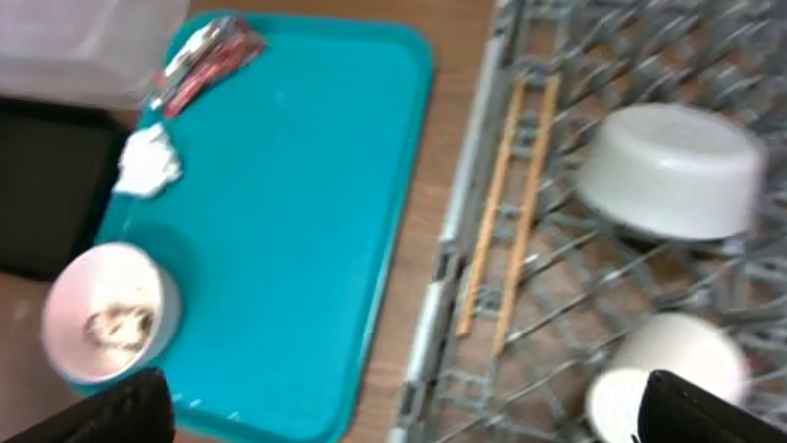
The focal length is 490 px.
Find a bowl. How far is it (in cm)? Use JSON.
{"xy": [111, 316], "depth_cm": 45.2}
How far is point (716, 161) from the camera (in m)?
0.290
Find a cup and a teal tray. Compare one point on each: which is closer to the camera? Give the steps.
Cup: at (682, 345), depth ≈ 30.1 cm
Teal tray: at (268, 232), depth ≈ 47.5 cm
Depths: 30.1 < 47.5
Closer to the camera: cup
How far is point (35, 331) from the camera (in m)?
0.501
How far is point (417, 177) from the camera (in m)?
0.461
